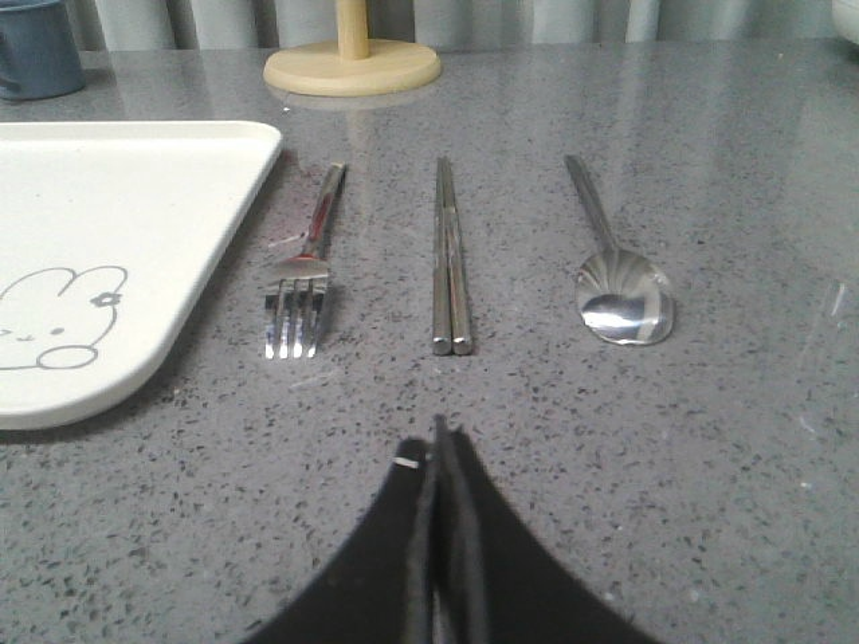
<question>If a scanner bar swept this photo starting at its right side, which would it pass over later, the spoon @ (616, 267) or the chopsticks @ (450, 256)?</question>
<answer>The chopsticks</answer>
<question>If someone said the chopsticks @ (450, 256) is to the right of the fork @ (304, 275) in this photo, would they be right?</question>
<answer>Yes</answer>
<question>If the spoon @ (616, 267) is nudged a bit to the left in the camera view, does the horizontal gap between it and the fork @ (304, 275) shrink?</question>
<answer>Yes</answer>
